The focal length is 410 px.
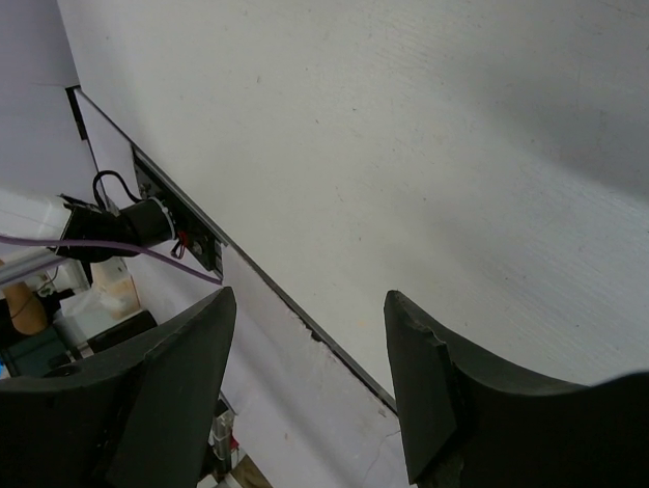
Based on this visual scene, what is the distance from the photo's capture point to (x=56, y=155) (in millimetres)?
734

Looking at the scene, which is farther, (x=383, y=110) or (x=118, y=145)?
(x=118, y=145)

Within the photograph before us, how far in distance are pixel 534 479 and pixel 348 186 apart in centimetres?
24.8

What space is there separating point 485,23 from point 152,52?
1.190ft

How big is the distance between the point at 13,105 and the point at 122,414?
778mm

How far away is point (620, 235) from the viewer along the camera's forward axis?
6.84 inches

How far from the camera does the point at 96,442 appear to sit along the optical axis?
0.060 m

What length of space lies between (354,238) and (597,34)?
0.627 ft

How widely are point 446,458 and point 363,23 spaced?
220 mm

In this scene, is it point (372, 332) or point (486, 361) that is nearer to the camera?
point (486, 361)

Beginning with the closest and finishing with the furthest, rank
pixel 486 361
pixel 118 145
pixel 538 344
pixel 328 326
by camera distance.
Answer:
pixel 486 361, pixel 538 344, pixel 328 326, pixel 118 145

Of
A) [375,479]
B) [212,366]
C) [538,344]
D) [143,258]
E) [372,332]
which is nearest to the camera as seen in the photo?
[212,366]

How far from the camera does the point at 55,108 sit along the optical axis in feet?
2.261

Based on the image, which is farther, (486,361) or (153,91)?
(153,91)

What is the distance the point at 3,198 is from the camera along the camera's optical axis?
1.378ft

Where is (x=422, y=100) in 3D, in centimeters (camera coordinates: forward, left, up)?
(21.7, -5.2, 7.7)

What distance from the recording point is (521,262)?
8.41 inches

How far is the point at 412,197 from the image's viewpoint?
250 mm

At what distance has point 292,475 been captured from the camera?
2.343 feet

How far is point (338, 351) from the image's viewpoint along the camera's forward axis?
0.397m

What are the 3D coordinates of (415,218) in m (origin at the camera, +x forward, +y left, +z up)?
(0.256, -0.057, 0.016)

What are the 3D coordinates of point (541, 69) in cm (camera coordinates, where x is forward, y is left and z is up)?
(17.0, -9.2, 7.4)

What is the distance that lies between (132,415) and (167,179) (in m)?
0.519
